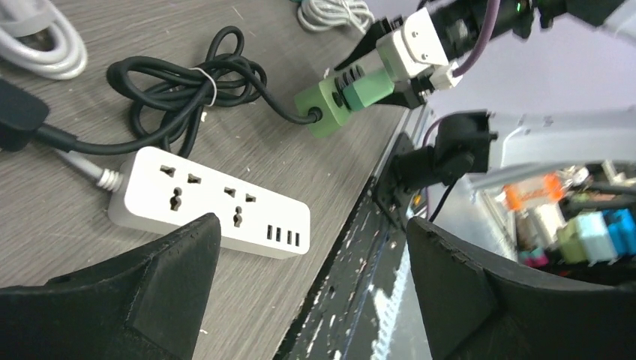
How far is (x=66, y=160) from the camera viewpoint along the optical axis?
0.202m

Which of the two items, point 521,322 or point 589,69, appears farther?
point 589,69

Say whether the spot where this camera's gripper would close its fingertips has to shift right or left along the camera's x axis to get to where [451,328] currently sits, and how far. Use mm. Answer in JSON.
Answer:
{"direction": "right", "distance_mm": 43}

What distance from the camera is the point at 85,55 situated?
21.8 cm

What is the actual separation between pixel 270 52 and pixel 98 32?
0.186 metres

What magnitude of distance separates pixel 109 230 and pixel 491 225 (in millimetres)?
874

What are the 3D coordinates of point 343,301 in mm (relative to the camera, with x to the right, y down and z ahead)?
(28, 129, 352)

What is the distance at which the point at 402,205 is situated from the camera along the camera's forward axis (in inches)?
19.48

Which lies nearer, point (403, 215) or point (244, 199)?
point (244, 199)

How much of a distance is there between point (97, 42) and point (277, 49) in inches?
8.07

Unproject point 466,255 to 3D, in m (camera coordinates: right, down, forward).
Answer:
(0.043, 0.021, 0.093)

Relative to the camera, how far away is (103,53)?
0.240 m

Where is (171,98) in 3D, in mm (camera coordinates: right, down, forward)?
(-113, -65, 250)

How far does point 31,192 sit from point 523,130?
0.483 m

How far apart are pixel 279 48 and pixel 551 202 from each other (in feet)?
3.040

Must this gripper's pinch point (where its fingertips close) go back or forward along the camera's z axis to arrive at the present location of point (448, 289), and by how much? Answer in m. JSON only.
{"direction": "back", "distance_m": 0.049}

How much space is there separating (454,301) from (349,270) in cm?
28.6

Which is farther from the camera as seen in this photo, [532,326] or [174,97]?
[174,97]

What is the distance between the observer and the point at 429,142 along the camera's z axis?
0.680 meters

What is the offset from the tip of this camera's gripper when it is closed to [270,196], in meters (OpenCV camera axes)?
(-0.038, -0.005, 0.130)

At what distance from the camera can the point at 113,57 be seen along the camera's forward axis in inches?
9.64

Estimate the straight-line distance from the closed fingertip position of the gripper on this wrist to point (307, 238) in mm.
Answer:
152

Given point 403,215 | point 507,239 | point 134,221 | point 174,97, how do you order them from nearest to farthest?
point 134,221 → point 174,97 → point 403,215 → point 507,239

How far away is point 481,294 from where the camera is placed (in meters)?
0.081

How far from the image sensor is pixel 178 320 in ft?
0.339

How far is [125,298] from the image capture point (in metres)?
0.075

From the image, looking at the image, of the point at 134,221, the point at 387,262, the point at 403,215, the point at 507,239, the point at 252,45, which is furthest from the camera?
the point at 507,239
